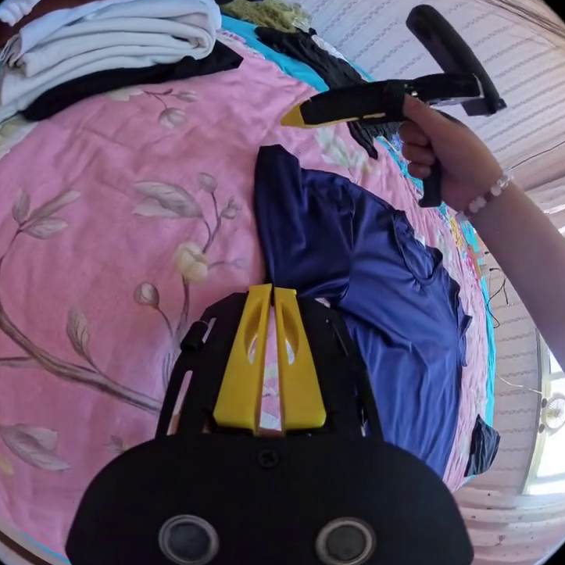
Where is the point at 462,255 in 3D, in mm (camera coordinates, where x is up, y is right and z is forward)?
(119, 792, 778)

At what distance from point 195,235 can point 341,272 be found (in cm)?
16.0

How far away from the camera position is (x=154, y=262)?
144mm

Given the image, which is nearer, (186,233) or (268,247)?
(186,233)

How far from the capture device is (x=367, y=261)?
0.998 feet

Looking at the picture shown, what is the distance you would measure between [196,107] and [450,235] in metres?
0.89

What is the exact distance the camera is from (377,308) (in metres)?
0.29

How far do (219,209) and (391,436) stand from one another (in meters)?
0.36

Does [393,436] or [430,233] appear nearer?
[393,436]

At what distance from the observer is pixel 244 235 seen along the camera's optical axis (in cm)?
19.8

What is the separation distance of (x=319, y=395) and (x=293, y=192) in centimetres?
21.9

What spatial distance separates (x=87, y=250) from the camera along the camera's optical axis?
0.12 meters

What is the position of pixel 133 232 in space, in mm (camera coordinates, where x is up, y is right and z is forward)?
(38, -112, 141)

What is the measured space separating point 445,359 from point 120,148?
642 mm

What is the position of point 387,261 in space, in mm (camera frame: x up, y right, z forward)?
(35, 175, 340)

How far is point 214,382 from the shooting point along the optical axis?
0.07 m

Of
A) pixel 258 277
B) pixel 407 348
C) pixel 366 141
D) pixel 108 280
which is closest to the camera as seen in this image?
pixel 108 280

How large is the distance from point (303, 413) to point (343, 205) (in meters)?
0.30

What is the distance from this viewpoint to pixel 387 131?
623 mm

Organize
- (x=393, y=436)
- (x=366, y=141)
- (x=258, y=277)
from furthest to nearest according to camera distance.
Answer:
(x=366, y=141) > (x=393, y=436) > (x=258, y=277)

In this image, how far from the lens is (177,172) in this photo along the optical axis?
17.4cm

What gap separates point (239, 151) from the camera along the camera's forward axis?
0.730 feet

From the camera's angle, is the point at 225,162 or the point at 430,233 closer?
the point at 225,162
